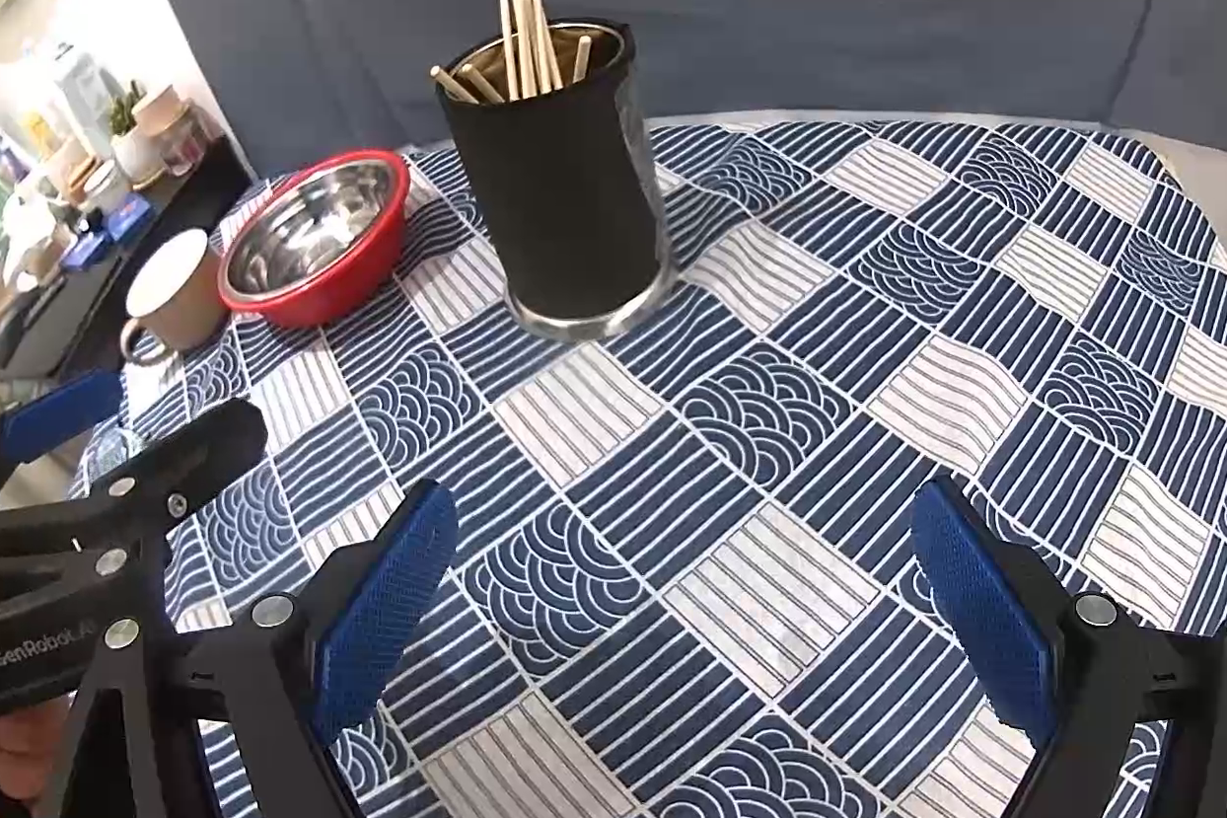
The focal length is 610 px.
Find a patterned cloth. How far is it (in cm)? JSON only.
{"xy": [685, 698], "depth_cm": 22.9}
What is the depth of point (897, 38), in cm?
43.1
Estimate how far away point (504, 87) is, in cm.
32.7
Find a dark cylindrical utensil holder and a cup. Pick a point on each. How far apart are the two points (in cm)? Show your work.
Dark cylindrical utensil holder: at (559, 168), depth ≈ 28.5 cm
Cup: at (171, 301), depth ≈ 35.7 cm
Gap in the image plane ≈ 34.8 cm
Depth gap = 35.7 − 28.5 = 7.2 cm
Straight-line distance = √(gap in the image plane² + depth gap²) = √(34.8² + 7.2²) = 35.5 cm
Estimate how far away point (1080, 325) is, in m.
0.330
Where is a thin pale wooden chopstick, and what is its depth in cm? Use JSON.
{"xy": [510, 65], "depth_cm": 31.9}
